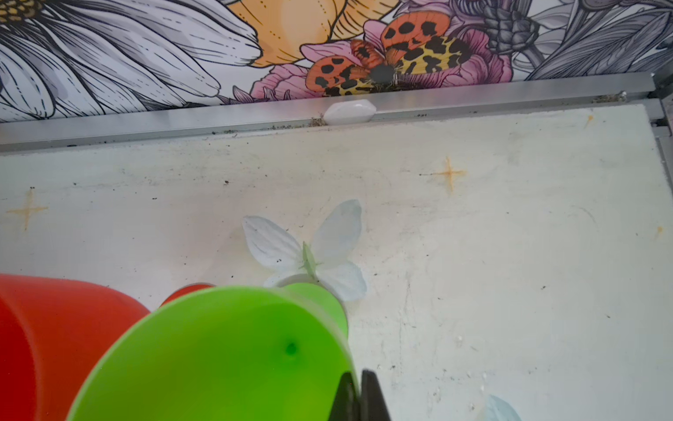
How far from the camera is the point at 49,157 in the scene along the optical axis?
0.966ft

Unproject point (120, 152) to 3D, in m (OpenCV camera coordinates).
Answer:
(-0.198, -0.050, 0.291)

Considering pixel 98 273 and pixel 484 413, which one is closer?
pixel 484 413

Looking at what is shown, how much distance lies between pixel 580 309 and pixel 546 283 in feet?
0.109

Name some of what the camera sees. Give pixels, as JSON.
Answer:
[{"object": "standing green glass", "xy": [218, 374]}]

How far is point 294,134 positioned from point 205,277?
0.463ft

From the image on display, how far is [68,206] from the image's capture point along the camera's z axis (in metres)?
0.282

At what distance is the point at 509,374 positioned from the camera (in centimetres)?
22.6

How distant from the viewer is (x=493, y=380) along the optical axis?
8.89 inches

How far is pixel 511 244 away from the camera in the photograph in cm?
24.9

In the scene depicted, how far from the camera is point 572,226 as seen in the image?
249mm

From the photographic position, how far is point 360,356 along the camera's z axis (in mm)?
236

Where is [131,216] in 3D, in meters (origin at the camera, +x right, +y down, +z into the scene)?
(-0.180, 0.005, 0.276)

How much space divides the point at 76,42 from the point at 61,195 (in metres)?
0.126

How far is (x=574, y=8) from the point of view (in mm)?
224

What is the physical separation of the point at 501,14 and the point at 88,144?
38.2 cm

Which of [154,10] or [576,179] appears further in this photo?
[576,179]
